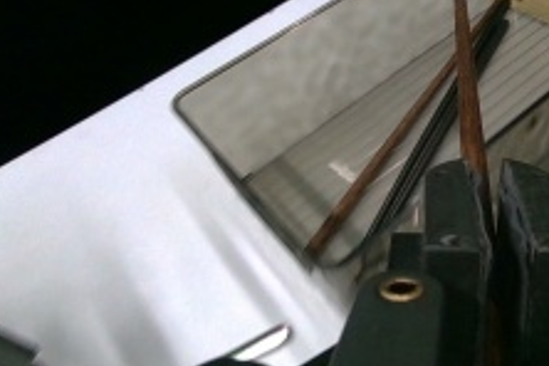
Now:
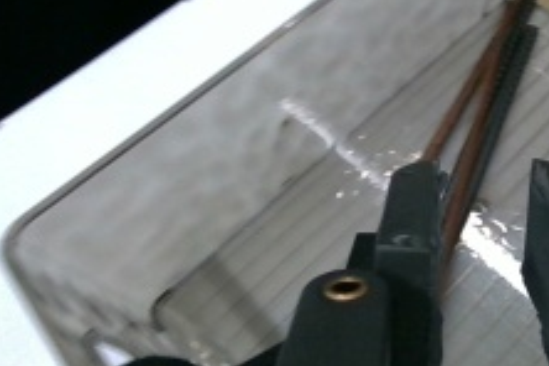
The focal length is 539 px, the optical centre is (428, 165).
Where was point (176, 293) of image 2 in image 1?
[257, 177]
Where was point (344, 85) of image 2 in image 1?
[374, 49]
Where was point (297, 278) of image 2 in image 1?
[335, 167]
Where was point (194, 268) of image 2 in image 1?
[268, 163]
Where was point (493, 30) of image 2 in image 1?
[480, 25]
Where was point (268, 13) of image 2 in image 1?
hidden
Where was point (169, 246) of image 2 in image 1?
[255, 139]
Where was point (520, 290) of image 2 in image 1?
hidden
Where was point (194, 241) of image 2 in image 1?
[270, 141]
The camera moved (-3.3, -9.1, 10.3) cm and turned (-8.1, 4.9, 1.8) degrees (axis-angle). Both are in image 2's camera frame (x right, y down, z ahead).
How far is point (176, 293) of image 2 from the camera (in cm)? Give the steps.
Same point in image 1: (257, 177)
Lens distortion: small
Corrected for the turn = (257, 177) rotated by (8.1, -4.9, -1.8) degrees = (203, 106)
Shift in y = 106 - 293 = -187 px
Pixels from centre = 106 - 165 = -59 px
Depth = (focal length * move down - pixels from centre * move ahead) / shift = (539 * (-9.1) - (-59) * 10.3) / (-187) = (-4904.9 - (-607.7)) / (-187) = -4297.2 / (-187) = 23.0 cm
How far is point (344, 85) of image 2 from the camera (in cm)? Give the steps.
Same point in image 1: (374, 49)
Lens distortion: small
Corrected for the turn = (374, 49) rotated by (8.1, -4.9, -1.8) degrees = (318, -33)
Shift in y = -33 - 85 = -118 px
Pixels from centre = -33 - 165 = -198 px
Depth = (focal length * move down - pixels from centre * move ahead) / shift = (539 * (-9.1) - (-198) * 10.3) / (-118) = (-4904.9 - (-2039.4)) / (-118) = -2865.5 / (-118) = 24.3 cm
